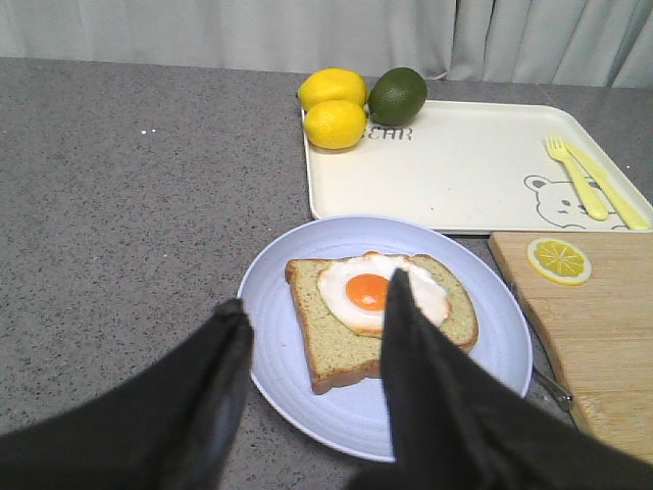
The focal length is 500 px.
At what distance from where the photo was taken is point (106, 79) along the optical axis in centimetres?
68.0

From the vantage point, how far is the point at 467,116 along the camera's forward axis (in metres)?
0.693

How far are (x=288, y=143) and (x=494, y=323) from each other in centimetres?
32.2

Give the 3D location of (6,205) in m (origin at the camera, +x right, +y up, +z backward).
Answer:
(-0.304, 0.016, -0.478)

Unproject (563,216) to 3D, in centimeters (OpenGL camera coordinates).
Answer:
(25.4, 0.6, -54.2)

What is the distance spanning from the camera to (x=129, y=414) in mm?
71

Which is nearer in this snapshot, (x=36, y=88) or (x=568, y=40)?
(x=36, y=88)

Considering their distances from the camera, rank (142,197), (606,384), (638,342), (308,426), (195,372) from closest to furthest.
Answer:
(195,372), (308,426), (606,384), (638,342), (142,197)

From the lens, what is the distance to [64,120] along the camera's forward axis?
1.952 feet

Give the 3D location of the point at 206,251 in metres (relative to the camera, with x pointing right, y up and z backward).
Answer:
(-0.111, -0.027, -0.459)

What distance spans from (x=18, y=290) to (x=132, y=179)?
163mm

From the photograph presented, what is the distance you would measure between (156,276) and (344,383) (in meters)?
0.187

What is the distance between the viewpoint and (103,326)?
38.9 centimetres

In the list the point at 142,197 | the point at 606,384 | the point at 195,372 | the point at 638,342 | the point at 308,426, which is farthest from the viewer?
the point at 142,197

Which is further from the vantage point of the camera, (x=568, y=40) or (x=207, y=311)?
(x=568, y=40)

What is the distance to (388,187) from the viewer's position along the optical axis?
1.822 feet

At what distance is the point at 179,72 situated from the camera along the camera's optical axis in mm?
716

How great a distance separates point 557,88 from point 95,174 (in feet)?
2.249

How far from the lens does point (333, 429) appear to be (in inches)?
13.05

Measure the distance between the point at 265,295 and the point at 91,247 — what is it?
6.67 inches

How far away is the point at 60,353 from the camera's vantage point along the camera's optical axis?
0.368 meters

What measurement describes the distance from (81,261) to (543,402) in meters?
0.391

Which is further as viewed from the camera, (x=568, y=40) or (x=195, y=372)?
(x=568, y=40)
